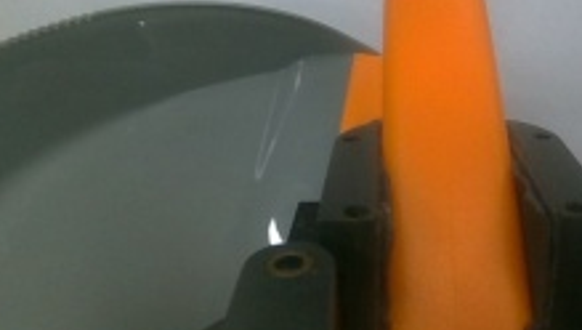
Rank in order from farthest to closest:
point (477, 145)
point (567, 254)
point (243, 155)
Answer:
point (243, 155) → point (477, 145) → point (567, 254)

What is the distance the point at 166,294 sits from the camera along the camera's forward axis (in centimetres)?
17.3

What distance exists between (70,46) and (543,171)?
0.17 m

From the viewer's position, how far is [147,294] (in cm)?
17.5

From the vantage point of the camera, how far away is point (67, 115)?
8.18 inches

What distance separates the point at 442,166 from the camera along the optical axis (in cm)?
9.3

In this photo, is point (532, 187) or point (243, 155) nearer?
point (532, 187)

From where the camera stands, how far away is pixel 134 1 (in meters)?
0.25

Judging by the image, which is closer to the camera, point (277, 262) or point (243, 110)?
point (277, 262)

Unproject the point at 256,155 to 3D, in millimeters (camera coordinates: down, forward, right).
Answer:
(-3, 191, -10)

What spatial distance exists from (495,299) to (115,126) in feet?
0.52

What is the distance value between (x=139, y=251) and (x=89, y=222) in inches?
0.81

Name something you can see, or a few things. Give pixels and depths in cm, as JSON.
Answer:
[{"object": "dustpan", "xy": [83, 203], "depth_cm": 19.5}, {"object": "brush handle", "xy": [445, 216], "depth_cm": 8.7}]

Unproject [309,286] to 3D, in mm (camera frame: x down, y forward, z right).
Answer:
(14, 68, 2)

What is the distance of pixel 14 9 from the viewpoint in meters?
0.27

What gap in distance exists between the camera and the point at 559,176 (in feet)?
0.27

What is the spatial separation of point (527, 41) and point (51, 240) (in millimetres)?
167

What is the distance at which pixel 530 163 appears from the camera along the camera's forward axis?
8.8 cm
